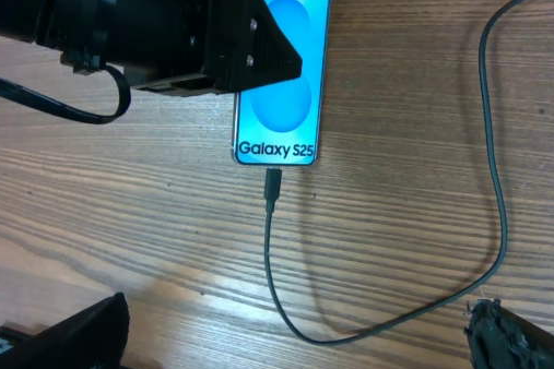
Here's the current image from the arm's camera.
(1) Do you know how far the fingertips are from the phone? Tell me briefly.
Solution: About 21.3 centimeters straight-line.
